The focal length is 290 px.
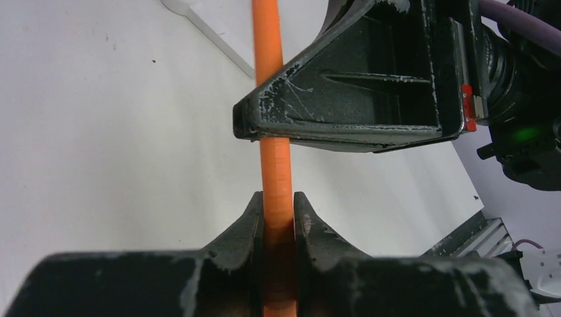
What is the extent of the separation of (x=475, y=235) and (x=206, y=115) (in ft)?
2.243

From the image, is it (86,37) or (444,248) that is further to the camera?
(444,248)

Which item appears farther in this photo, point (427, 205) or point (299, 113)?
point (427, 205)

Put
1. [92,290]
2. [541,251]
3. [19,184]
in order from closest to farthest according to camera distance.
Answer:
[92,290]
[19,184]
[541,251]

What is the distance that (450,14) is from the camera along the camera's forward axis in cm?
12.8

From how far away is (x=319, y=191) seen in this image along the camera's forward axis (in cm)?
46.9

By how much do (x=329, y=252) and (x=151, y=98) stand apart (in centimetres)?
37.0

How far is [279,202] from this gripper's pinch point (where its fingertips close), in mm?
47

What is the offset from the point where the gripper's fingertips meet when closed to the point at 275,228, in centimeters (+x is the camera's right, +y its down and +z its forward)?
(-0.1, 0.6, -4.7)

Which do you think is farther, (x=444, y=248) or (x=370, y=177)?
(x=444, y=248)

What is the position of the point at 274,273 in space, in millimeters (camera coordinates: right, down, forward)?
(-4, 41, 102)

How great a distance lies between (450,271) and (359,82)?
0.093 m

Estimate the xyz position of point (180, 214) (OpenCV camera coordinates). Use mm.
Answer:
(-125, 67, 340)

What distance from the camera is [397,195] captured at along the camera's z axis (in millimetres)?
576

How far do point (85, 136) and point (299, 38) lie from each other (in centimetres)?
43.9

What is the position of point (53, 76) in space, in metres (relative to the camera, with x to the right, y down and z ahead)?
(-0.263, -0.094, 0.321)

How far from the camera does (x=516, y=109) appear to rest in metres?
0.183

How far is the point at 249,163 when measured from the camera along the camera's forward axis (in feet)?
1.368

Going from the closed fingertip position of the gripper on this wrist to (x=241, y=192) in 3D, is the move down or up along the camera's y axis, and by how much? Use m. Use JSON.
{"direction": "down", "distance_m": 0.027}

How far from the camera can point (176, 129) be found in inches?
14.80

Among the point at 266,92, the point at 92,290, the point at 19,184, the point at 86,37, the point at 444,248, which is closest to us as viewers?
the point at 92,290

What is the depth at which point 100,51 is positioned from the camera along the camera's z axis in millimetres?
361

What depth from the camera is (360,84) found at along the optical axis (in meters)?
0.115

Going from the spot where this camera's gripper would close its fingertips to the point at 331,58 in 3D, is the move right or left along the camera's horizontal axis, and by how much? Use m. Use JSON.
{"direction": "right", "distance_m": 0.020}

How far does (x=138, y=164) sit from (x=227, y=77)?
0.652 feet

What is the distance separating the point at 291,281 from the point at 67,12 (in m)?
0.439

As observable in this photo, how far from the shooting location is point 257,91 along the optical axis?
9.4 cm
